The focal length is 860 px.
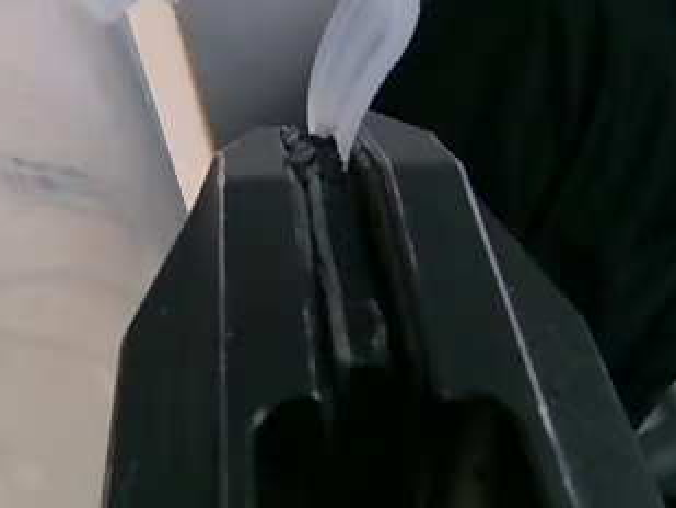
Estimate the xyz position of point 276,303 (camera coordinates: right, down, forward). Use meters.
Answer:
(-0.004, 0.003, 0.062)

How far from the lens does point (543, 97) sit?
2.373 feet

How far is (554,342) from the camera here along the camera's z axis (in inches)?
2.54

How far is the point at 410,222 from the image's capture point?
6.8cm

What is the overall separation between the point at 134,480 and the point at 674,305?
0.902 meters

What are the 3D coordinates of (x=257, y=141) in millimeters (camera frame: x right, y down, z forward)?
(-7, -10, 76)

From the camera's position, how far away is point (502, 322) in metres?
0.064

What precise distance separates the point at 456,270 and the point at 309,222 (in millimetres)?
12

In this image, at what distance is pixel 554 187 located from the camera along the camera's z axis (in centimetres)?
76.6

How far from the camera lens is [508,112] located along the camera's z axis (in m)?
0.719

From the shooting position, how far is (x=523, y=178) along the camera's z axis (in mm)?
749

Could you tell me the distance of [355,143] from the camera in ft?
0.254

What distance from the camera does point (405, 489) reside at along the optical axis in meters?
0.065

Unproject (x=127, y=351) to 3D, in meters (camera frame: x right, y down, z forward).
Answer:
(-0.015, 0.007, 0.062)
